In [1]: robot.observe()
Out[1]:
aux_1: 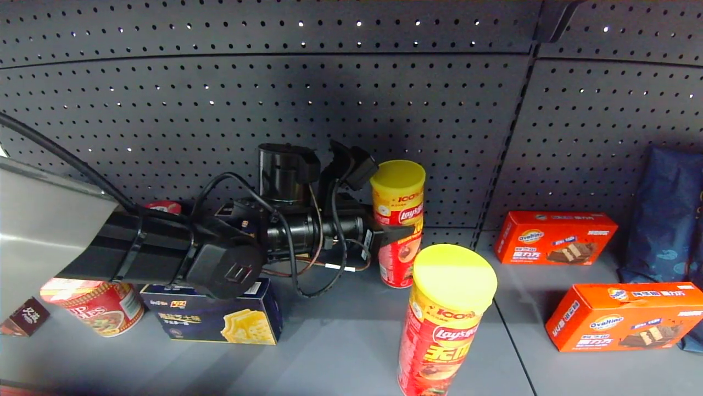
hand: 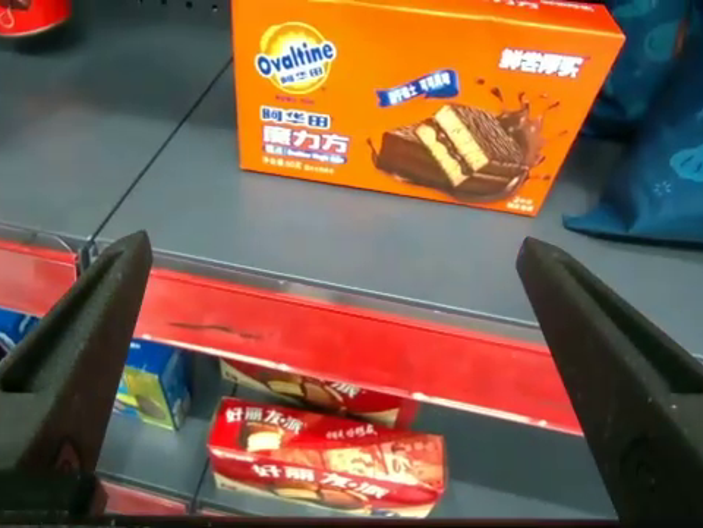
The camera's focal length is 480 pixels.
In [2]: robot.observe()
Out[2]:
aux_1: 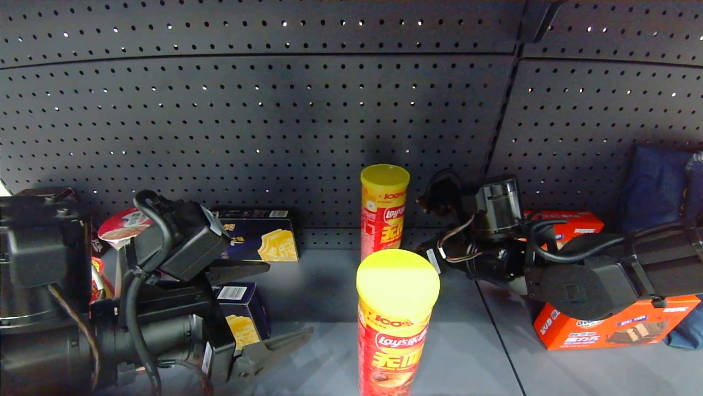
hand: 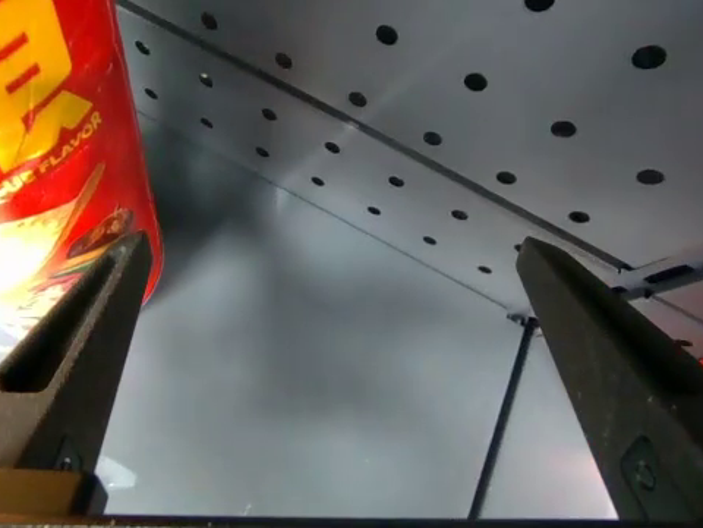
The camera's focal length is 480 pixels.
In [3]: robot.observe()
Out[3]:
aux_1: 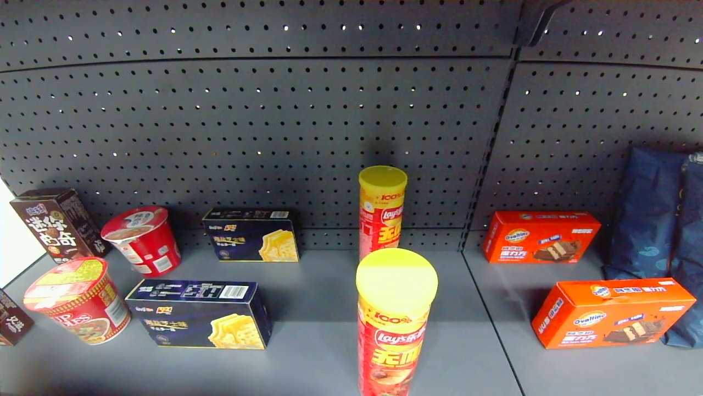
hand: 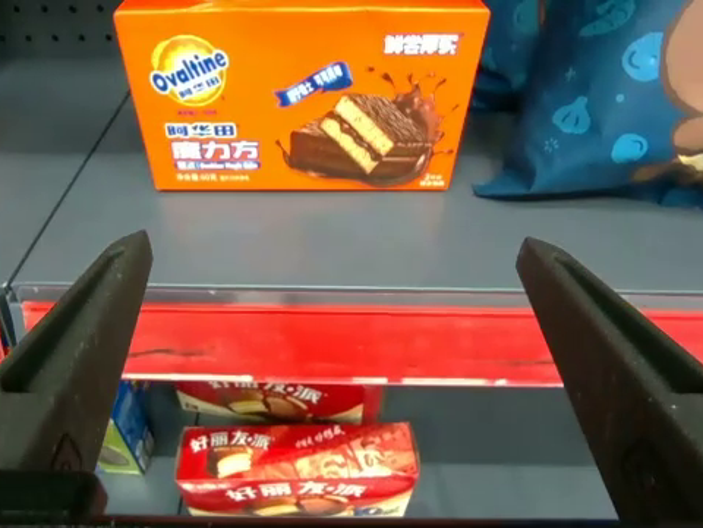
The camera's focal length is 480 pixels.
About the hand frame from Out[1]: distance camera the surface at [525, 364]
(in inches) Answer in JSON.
{"answer_in": 9.3}
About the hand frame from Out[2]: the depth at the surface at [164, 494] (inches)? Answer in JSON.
{"answer_in": 6.7}
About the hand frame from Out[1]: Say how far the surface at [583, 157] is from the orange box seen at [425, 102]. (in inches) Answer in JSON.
{"answer_in": 6.2}
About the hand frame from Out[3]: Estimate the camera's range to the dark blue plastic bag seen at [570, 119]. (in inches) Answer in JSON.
{"answer_in": 10.6}
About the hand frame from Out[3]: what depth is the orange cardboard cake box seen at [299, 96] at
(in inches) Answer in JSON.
{"answer_in": 9.8}
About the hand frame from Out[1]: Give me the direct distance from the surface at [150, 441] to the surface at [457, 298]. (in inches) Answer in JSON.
{"answer_in": 18.6}
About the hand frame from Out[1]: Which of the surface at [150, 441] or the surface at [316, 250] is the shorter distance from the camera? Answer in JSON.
{"answer": "surface at [316, 250]"}
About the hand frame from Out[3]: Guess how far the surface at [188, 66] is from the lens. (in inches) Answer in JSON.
{"answer_in": 9.2}
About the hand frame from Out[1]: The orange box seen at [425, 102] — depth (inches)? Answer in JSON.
{"answer_in": 9.8}
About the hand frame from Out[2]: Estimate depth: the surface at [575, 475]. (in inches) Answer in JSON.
{"answer_in": 8.2}
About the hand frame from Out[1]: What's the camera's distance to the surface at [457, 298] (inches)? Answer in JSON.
{"answer_in": 9.4}
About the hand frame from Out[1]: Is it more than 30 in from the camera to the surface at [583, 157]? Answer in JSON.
{"answer": false}
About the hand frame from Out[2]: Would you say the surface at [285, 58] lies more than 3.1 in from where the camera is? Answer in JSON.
{"answer": true}
